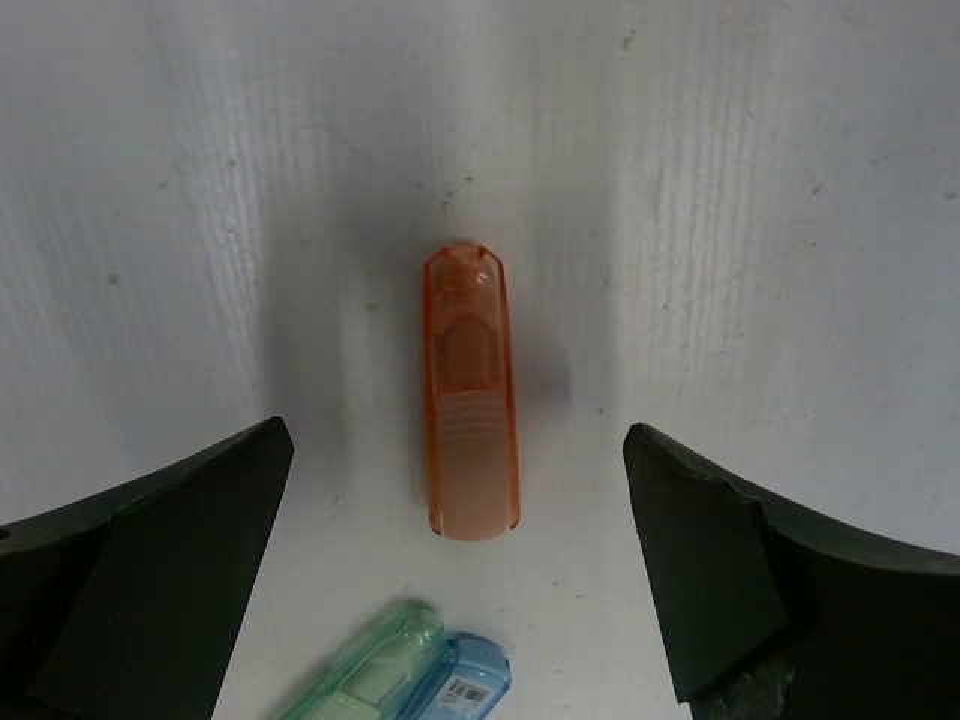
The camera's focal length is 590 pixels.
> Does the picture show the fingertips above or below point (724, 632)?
above
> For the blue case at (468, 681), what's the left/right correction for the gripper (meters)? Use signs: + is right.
0.003
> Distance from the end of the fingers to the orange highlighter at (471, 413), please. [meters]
0.007
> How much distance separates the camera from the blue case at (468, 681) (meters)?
0.192
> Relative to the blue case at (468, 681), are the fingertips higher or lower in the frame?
higher
